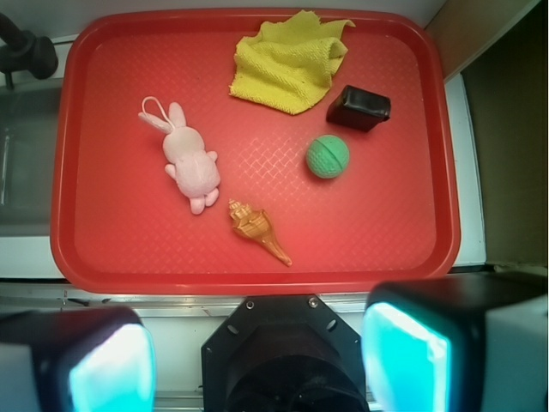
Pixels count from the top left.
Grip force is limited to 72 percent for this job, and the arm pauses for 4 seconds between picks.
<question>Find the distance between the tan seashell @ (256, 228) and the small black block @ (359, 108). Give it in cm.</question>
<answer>Estimated: 14.8 cm.</answer>
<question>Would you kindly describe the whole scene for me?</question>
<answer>A red tray holds a pink bunny toy, a yellow cloth, a black block, a green ball and a golden-brown seashell. Part of a gripper with glowing blue-white areas is visible along the bottom edge. What looks like part of a sink and a dark tap can be seen at the left.</answer>
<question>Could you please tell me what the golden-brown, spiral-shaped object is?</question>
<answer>It looks like a seashell with a pointed, spiral shape.</answer>
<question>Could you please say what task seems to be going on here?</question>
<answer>The gripper seems to be positioned over some small items, perhaps to pick one up, though no item is being held yet.</answer>
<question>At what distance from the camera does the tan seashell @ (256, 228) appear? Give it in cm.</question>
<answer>26.4 cm, roughly.</answer>
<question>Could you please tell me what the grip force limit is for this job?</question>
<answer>The grip force is limited to 72 percent.</answer>
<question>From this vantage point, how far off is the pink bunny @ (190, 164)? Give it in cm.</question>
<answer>Somewhere near 25.3 cm.</answer>
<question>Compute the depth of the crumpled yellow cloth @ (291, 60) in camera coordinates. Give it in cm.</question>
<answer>It's roughly 29.1 cm from the lens.</answer>
